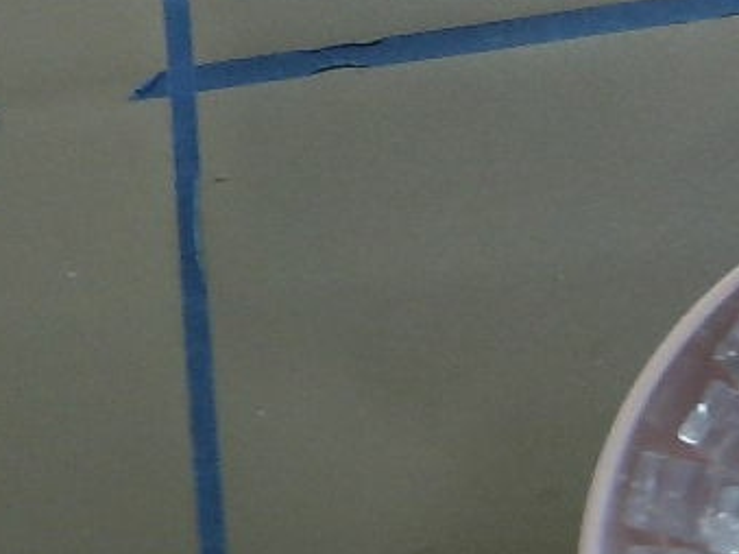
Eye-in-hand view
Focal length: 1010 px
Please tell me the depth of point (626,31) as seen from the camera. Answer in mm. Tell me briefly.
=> Point (626,31) sits about 338 millimetres away.
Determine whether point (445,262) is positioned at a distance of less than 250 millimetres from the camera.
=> nope
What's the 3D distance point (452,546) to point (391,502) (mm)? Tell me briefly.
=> It's about 24 millimetres.
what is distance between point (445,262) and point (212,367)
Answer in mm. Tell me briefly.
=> Looks like 89 millimetres.
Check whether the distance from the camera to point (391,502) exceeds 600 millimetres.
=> nope
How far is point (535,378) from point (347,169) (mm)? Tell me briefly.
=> ~96 millimetres
